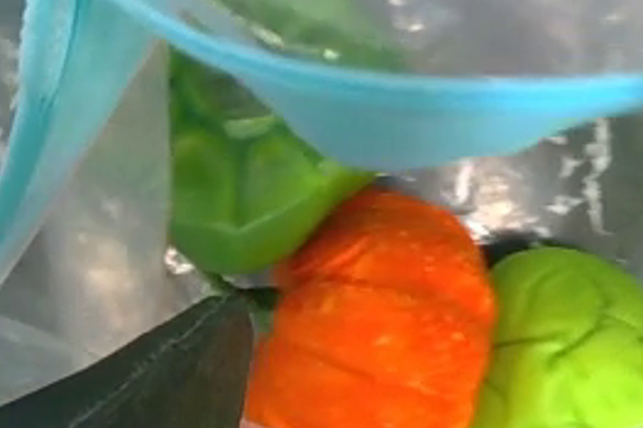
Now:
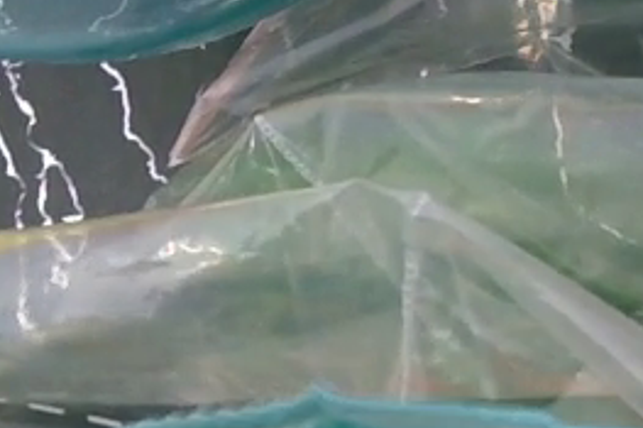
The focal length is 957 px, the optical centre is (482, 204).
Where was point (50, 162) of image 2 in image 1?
out of view
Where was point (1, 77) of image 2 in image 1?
out of view
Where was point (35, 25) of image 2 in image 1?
out of view
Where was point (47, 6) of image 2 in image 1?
out of view
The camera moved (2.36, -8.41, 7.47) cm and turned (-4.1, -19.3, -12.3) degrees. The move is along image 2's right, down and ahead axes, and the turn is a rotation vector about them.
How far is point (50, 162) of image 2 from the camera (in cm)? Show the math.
Match in image 1: out of view, so can't triangulate
Depth ≈ 22.9 cm
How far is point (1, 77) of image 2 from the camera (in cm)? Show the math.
Match in image 1: out of view, so can't triangulate
Depth ≈ 22.8 cm
